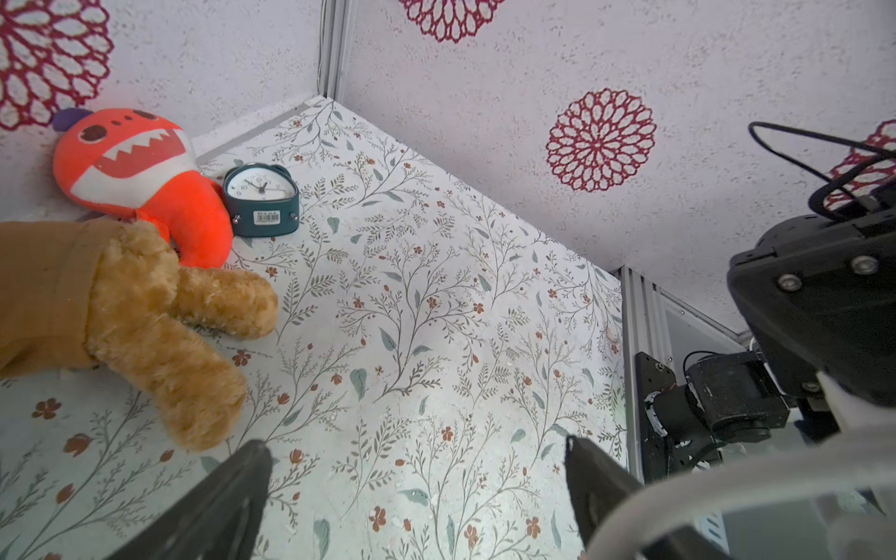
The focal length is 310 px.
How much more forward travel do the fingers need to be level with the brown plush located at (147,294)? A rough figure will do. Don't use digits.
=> fifteen centimetres
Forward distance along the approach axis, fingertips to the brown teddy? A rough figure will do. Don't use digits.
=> thirteen centimetres
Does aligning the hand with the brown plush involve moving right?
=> nope
